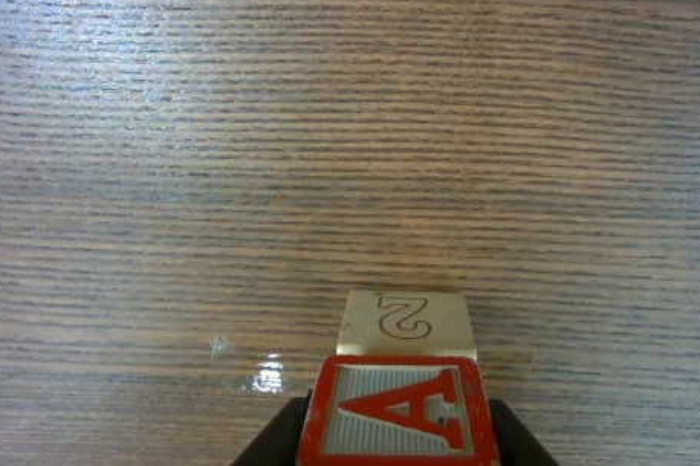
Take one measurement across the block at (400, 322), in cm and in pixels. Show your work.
Physical span ≈ 2.9 cm
Edges: (342, 321), (469, 325)
Apparent span = √((469 − 342)² + (325 − 321)²) = 127 px
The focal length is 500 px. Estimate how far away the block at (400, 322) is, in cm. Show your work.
Depth = focal length × physical span ÷ apparent span = 500 × 2.9 ÷ 127 = 11.4 cm
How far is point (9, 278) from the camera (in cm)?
13.3
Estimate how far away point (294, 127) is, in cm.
11.9
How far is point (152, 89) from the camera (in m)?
0.117
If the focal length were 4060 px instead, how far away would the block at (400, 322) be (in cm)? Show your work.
Depth = focal length × physical span ÷ apparent span = 4060 × 2.9 ÷ 127 = 92.7 cm
